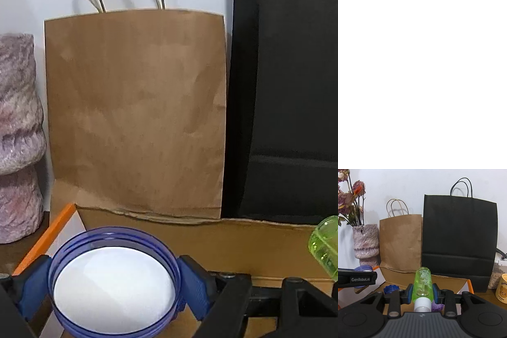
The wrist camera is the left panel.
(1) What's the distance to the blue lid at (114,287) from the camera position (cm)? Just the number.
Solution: 13
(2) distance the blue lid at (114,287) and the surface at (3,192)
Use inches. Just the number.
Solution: 10
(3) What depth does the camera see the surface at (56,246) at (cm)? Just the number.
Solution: 24
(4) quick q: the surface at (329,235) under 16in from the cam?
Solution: Yes
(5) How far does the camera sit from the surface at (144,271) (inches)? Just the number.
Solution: 6
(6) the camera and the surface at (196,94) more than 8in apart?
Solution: Yes
